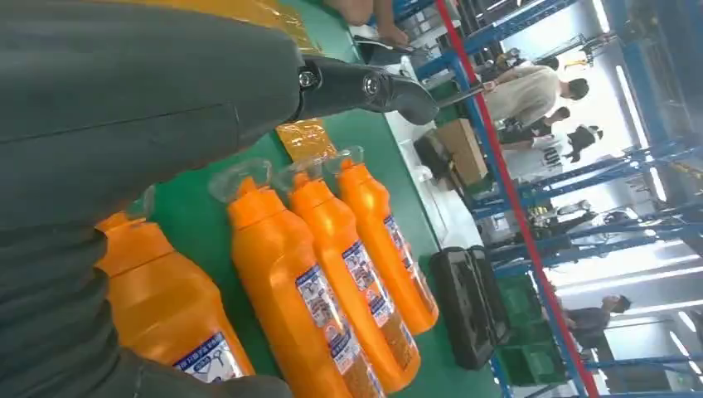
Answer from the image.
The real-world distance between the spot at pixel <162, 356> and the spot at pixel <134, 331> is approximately 21mm.
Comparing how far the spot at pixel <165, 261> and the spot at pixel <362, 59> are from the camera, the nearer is the spot at pixel <165, 261>.
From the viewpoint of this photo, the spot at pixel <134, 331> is 193mm away.
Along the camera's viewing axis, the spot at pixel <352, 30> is 838mm out.
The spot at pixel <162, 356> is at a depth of 199mm.
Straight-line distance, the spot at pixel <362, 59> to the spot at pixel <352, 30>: 78mm.
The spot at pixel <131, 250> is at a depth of 211mm.
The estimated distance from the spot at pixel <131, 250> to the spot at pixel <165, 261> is 20mm.
